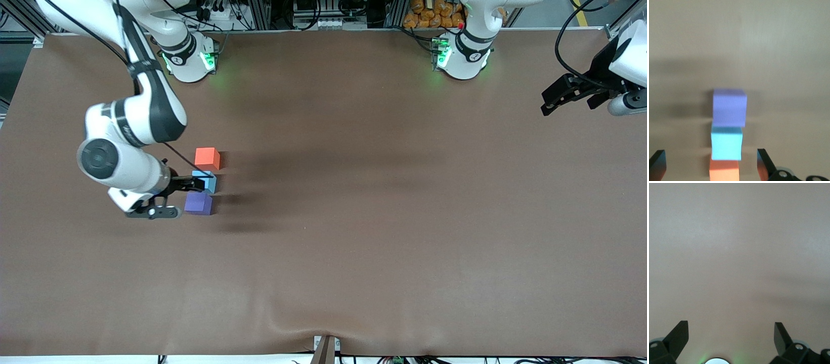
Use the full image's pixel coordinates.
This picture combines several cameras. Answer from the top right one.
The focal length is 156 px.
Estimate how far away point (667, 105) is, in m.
0.342
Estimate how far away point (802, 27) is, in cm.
30.0
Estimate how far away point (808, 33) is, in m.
0.303
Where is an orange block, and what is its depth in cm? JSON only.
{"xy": [725, 177], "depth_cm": 32.9}
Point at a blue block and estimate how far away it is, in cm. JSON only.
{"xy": [727, 142], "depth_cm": 30.7}
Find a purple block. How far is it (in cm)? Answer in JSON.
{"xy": [729, 107], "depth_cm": 28.1}
